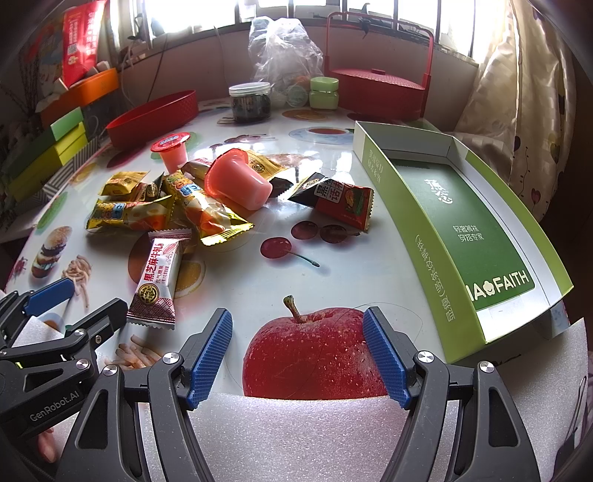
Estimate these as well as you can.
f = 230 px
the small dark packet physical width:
2.6 centimeters
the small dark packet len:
5.9 centimeters
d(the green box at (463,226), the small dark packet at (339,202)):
12.0 centimeters
